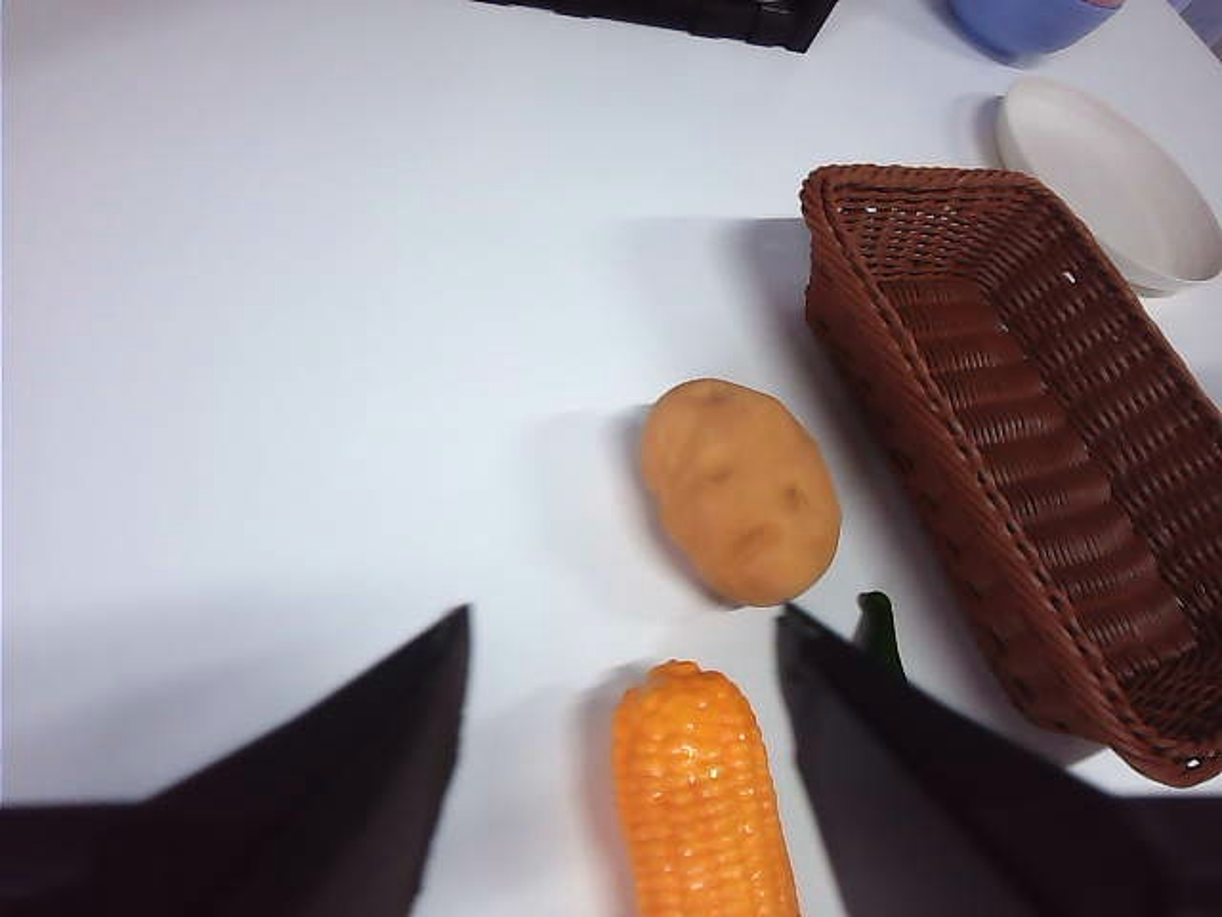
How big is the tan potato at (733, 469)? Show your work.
Real span ≈ 8.8 cm
Opposite edges: (698, 380), (785, 598)
Span in the image = √((785 − 698)² + (598 − 380)²) = 235 px
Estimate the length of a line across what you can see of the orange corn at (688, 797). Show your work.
Real span ≈ 4.6 cm
Opposite edges: (619, 811), (770, 781)
Span in the image = √((770 − 619)² + (811 − 781)²) = 154 px
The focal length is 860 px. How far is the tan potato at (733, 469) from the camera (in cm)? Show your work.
Depth = focal length × real span / span in the image = 860 × 8.8 / 235 = 32.2 cm
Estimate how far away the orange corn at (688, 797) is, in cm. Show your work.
Depth = focal length × real span / span in the image = 860 × 4.6 / 154 = 25.7 cm
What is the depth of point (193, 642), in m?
0.262
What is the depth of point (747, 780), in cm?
25.2
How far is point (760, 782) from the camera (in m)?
0.257
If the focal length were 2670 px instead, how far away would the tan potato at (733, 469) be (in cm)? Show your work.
Depth = focal length × real span / span in the image = 2670 × 8.8 / 235 = 100.0 cm
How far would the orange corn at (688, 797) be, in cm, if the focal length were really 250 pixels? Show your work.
Depth = focal length × real span / span in the image = 250 × 4.6 / 154 = 7.5 cm
